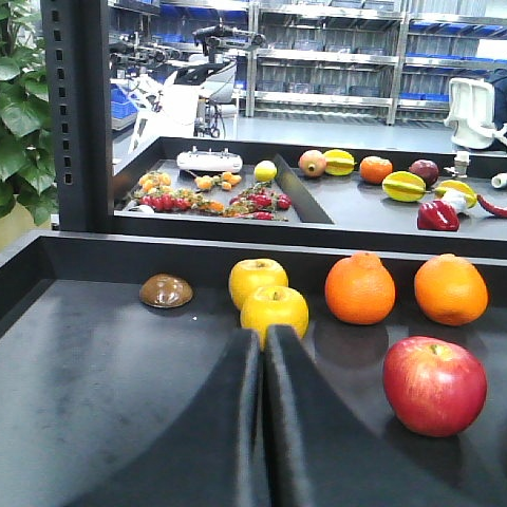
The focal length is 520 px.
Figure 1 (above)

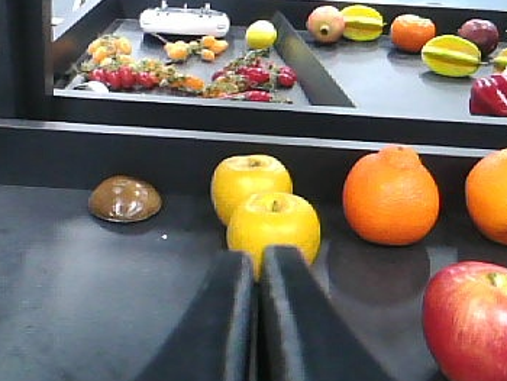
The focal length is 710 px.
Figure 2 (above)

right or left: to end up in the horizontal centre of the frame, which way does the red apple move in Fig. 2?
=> left
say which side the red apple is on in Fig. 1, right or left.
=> right
